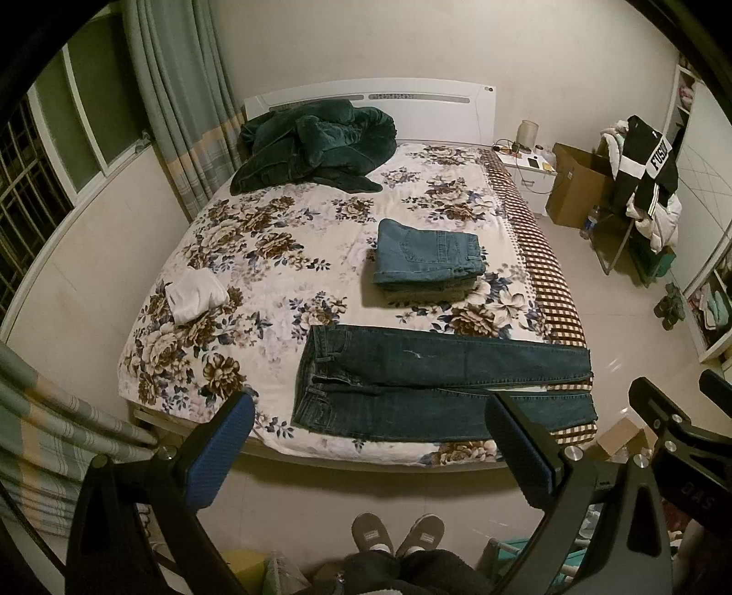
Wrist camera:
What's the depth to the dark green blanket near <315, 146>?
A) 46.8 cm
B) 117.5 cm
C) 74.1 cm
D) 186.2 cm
B) 117.5 cm

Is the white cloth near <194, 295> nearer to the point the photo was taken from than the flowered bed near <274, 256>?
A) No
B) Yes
B) Yes

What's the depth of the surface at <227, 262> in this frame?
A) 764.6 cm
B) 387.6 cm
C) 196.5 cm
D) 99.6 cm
D) 99.6 cm

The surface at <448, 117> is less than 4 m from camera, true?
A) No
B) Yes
B) Yes

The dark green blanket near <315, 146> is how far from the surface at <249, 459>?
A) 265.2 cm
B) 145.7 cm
B) 145.7 cm

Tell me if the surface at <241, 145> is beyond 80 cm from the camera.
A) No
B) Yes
B) Yes

